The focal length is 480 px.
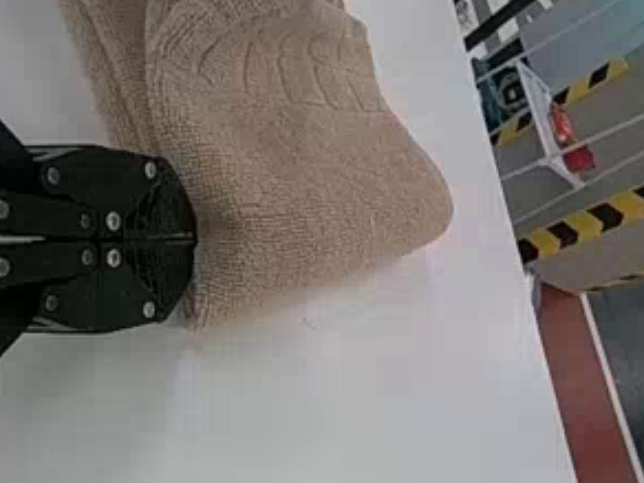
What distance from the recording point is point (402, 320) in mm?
305

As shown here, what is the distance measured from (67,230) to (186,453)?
10.1 centimetres

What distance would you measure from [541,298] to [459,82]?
2.205m

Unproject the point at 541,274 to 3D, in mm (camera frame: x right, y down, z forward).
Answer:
(1113, 168, 2347)

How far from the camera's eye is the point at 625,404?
2.582 m

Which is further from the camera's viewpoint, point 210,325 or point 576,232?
point 576,232

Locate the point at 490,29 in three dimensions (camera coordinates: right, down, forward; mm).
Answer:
(733, -920, 2010)

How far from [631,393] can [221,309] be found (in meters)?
3.233

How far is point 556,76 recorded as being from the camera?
224.5 cm

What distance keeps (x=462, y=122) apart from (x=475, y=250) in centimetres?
15.1

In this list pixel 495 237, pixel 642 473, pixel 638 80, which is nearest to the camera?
pixel 495 237

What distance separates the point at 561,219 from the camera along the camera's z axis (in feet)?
6.587

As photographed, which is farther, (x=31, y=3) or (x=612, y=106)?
(x=612, y=106)

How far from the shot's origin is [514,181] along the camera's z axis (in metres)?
2.188

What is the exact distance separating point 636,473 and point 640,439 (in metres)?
0.268

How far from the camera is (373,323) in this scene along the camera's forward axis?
0.288m

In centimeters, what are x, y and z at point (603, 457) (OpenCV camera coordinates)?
(134.8, 103.8, 219.3)

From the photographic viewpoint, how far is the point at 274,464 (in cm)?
21.6

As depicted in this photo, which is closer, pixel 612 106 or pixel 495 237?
pixel 495 237

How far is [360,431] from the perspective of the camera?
0.251 meters

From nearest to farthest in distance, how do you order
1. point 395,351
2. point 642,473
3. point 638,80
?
point 395,351 → point 638,80 → point 642,473

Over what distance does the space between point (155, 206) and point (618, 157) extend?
210.0 cm

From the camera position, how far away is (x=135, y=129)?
0.237 metres
